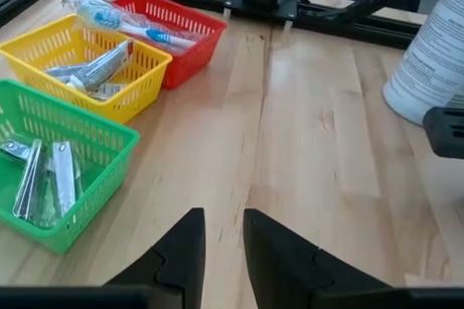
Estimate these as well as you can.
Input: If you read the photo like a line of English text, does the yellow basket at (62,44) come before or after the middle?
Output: before
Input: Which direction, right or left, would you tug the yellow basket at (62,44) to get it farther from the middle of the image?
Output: left
